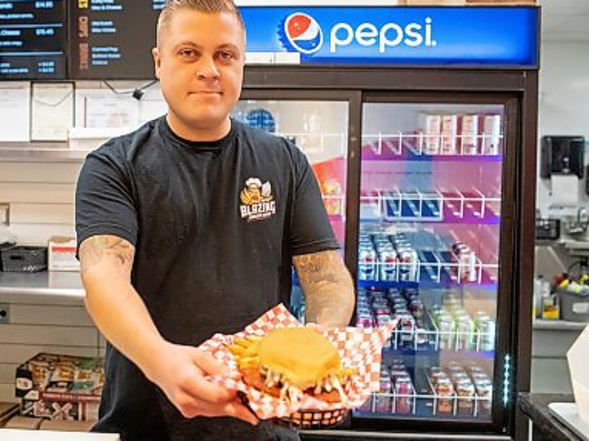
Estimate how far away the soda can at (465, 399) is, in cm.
317.8
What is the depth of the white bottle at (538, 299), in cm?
485.9
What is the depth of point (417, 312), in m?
3.371
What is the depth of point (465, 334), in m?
3.229
